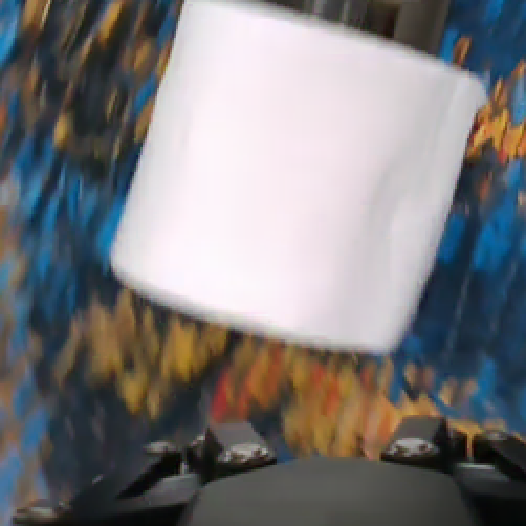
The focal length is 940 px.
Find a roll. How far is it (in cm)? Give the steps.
Location: (298, 168)
Edges: (248, 331), (341, 26)
Span in pixels = √((341 - 248)² + (331 - 26)²) = 319 px
Physical span ≈ 10.7 cm
Distance from the camera = focal length · physical span / span in pixels = 940 · 10.7 / 319 = 31.5 cm
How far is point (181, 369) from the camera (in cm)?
43.8
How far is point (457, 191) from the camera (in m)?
0.426
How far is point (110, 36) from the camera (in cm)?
43.1
